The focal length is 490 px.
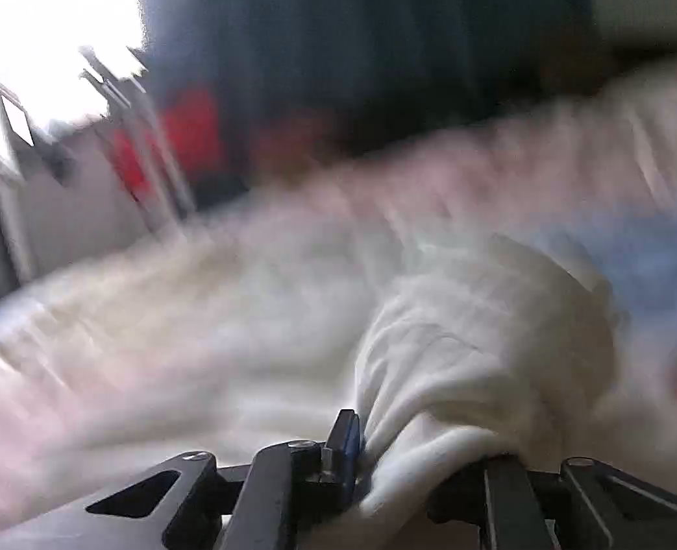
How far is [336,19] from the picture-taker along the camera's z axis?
1.504 meters

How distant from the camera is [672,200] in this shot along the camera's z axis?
415 millimetres

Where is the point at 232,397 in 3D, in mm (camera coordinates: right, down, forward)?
(-79, 88, 339)

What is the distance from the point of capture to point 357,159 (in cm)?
129.0

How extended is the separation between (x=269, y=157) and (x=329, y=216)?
0.938m

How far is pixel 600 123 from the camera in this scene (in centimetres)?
58.7

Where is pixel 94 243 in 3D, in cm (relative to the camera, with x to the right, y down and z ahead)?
(-91.1, -13.1, 164.3)

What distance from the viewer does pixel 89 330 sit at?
502mm

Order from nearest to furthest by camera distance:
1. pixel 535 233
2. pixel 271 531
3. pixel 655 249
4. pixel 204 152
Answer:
pixel 271 531
pixel 655 249
pixel 535 233
pixel 204 152

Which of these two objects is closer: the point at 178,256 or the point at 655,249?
the point at 655,249

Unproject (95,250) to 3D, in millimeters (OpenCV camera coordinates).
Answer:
(-912, -105, 1649)

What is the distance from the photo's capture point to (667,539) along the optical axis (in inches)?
2.09

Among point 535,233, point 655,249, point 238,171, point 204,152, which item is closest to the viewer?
point 655,249

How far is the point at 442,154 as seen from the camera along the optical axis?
62.5cm

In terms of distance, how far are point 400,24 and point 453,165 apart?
3.967ft

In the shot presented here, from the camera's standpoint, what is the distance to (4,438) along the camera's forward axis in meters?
0.358

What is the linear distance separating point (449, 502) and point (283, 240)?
0.478 meters

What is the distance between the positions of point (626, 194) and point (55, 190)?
1.763 m

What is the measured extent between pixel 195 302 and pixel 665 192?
521 millimetres

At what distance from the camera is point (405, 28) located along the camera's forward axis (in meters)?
1.549

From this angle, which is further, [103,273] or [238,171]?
[238,171]

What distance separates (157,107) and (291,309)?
1.026m

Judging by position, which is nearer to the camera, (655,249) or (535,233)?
(655,249)
